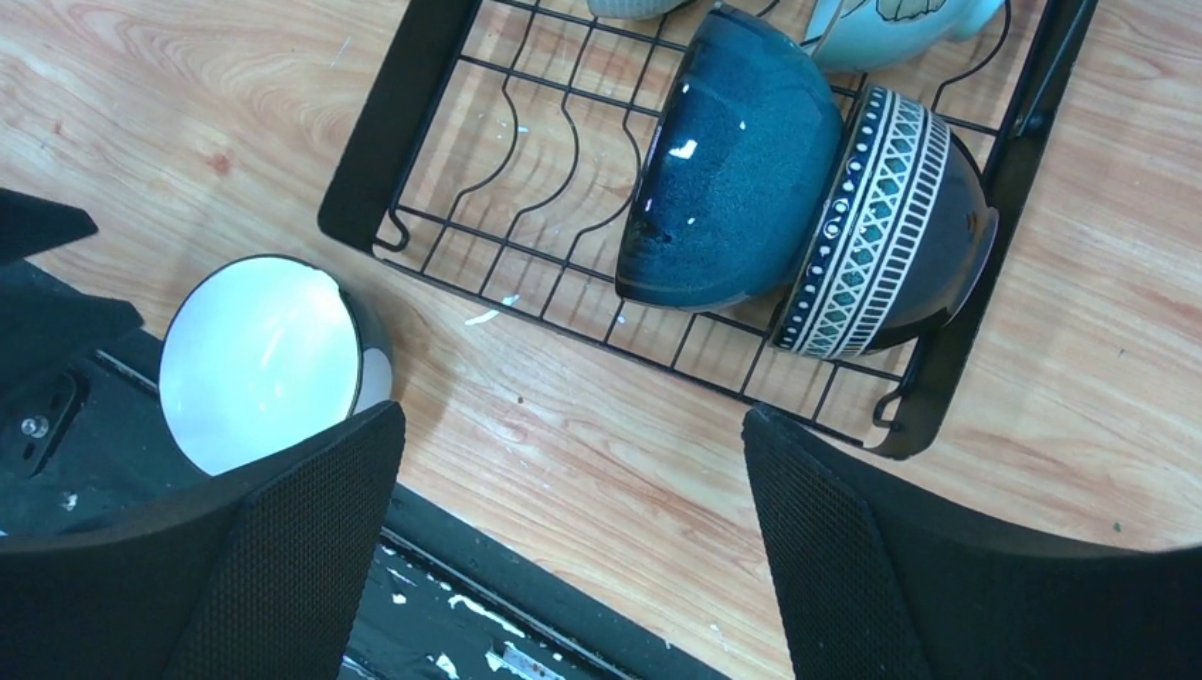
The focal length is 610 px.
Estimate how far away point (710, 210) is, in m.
0.20
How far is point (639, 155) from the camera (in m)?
0.34
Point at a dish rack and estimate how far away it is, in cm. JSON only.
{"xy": [482, 191], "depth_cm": 35.1}
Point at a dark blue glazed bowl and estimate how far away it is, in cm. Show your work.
Pixel: (744, 145)
Endpoints: (652, 144), (821, 199)
Size in the image = √((821 - 652)² + (199 - 144)²) = 178 px
Real size ≈ 6.2 cm
Depth = focal length · real size / size in the image = 610 · 6.2 / 178 = 21.2 cm
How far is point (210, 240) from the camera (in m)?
0.38
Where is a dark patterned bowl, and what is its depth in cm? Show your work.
Pixel: (907, 227)
Endpoints: (857, 354), (944, 121)
Size in the image = √((944 - 857)² + (354 - 121)²) = 249 px
Real size ≈ 8.8 cm
Depth = focal length · real size / size in the image = 610 · 8.8 / 249 = 21.6 cm
